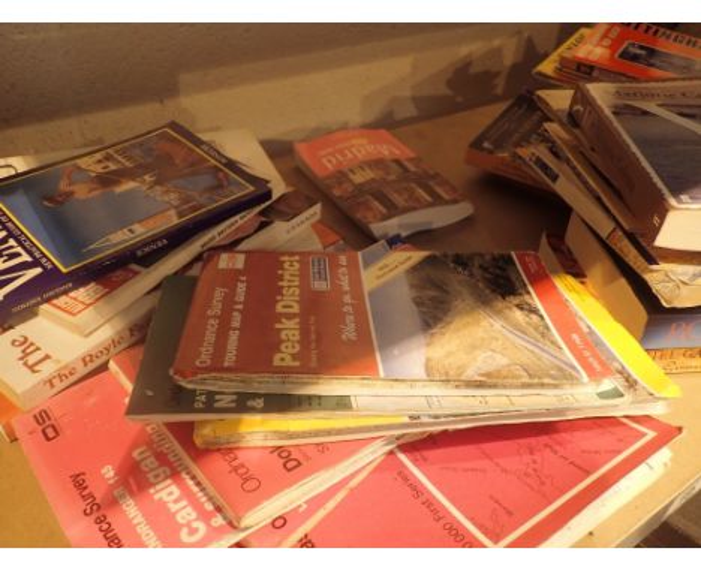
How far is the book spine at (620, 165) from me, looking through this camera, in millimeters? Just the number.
637
